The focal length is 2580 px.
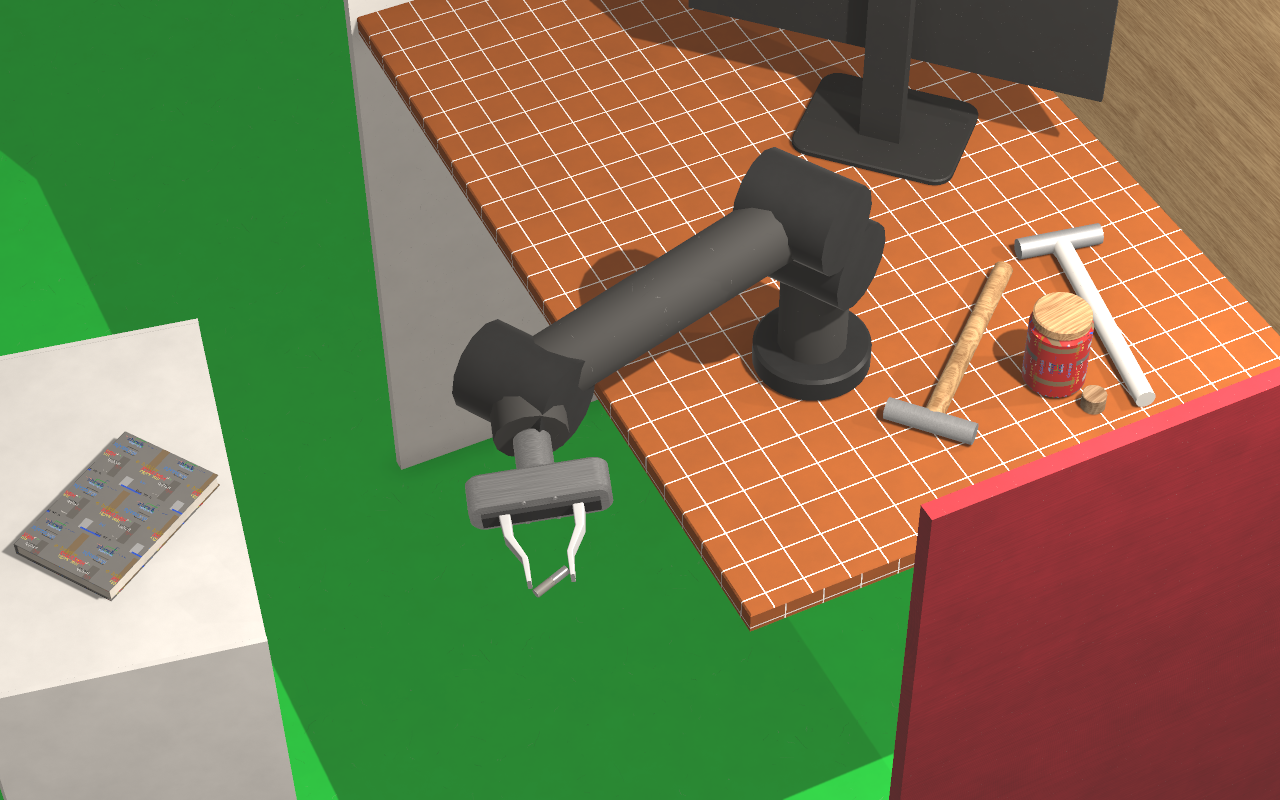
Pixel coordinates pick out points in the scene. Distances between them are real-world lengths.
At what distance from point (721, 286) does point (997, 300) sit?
47.0cm

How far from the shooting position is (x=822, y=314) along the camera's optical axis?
3.03 m

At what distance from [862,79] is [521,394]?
0.90 m

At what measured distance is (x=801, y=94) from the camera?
3488 millimetres

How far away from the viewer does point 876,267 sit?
3029 millimetres

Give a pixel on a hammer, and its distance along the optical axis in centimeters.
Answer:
(1091, 295), 318.1 centimeters

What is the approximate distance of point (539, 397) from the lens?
9.247 ft

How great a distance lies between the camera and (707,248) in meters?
2.87

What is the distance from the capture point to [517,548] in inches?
108.77

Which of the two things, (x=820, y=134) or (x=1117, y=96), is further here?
(x=1117, y=96)

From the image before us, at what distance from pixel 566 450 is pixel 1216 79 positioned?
1249 millimetres

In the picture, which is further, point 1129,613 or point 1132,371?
point 1132,371

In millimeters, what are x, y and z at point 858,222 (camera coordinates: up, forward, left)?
(201, 2917, -247)

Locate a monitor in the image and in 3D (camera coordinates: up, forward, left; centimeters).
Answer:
(938,34), at (46.5, 328.5, -38.0)

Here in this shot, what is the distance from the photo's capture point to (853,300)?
3009 mm

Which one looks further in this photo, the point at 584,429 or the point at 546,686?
the point at 584,429

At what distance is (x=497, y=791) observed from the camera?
3853 mm

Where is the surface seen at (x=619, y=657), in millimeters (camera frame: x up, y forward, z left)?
(-402, 4023, 32)

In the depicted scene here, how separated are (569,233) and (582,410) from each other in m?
0.46
